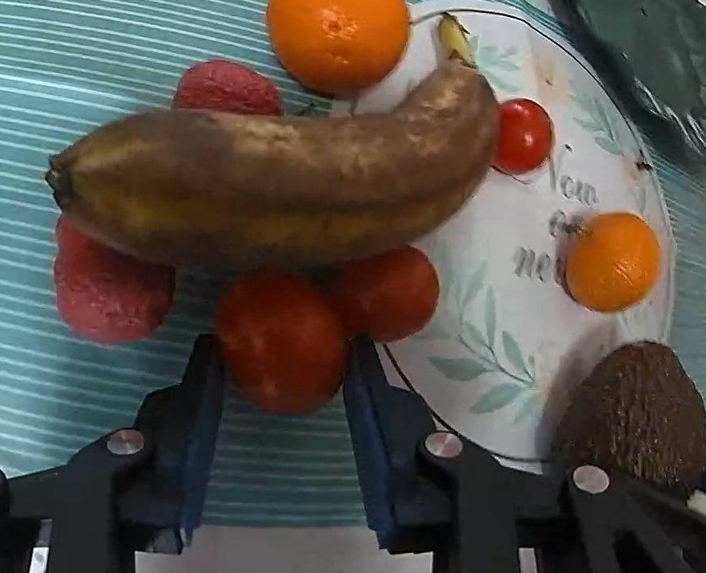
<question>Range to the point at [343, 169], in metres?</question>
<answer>0.100 m</answer>
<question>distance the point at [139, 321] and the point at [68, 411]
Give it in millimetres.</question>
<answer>40 mm</answer>
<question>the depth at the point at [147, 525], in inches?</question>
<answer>2.6 in</answer>
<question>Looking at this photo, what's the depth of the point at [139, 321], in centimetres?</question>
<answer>10.0 cm</answer>
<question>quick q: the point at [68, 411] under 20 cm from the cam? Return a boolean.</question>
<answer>true</answer>
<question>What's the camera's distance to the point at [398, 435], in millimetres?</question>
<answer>89 mm</answer>
